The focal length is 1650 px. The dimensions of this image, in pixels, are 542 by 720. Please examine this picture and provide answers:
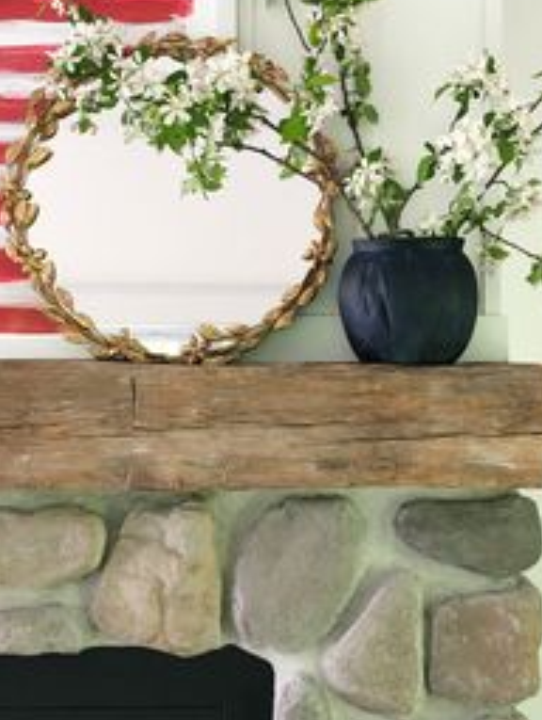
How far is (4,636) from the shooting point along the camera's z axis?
226cm

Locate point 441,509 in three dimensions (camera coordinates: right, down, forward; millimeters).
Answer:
(233, 204, 2245)

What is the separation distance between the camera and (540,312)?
2752 mm

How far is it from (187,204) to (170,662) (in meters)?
0.65

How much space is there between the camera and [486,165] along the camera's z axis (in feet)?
6.81

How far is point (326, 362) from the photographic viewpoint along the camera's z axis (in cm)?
225

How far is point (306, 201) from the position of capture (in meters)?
2.30

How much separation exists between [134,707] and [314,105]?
897 mm

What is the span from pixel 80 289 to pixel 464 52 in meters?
0.64

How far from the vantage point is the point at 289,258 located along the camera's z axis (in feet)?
7.54

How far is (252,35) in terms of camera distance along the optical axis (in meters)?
2.32

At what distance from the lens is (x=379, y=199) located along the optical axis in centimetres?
217

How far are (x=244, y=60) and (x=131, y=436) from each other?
50 centimetres

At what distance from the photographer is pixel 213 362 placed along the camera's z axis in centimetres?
228

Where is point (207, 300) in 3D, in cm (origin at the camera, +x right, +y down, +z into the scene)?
(-9, -8, 230)

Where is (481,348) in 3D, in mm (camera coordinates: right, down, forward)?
(297, -16, 2322)

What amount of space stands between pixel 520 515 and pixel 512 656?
0.19 metres

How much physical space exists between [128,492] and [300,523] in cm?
24
